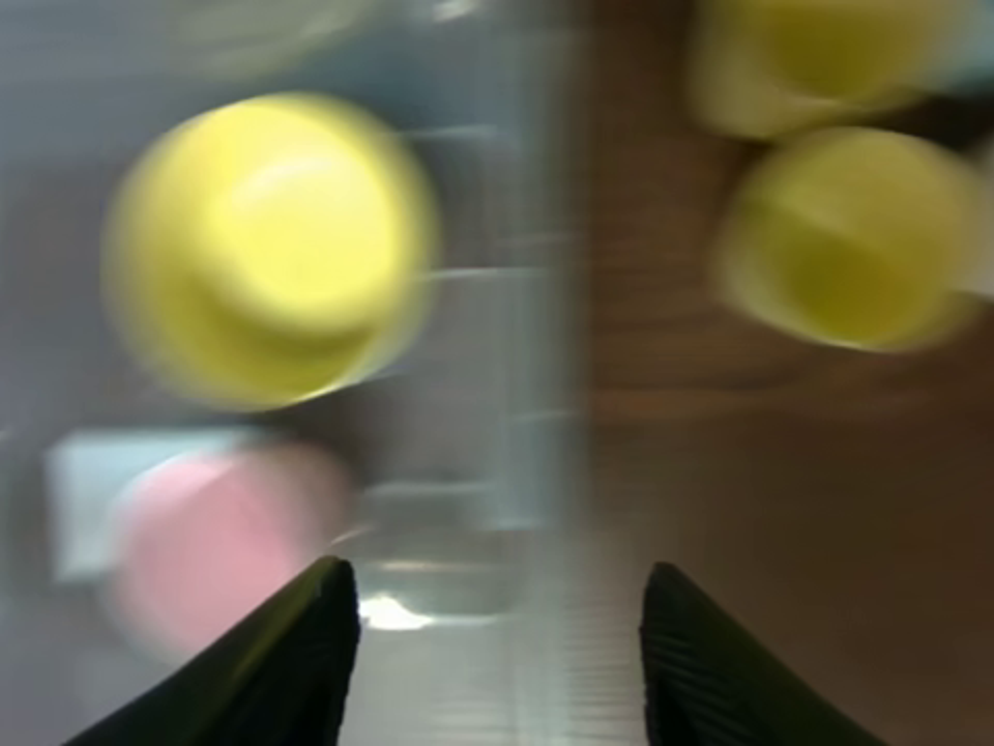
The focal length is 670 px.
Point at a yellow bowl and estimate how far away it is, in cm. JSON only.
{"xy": [274, 224], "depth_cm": 31.3}
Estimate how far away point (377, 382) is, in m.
0.33
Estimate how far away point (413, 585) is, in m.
0.34
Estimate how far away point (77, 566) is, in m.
0.35
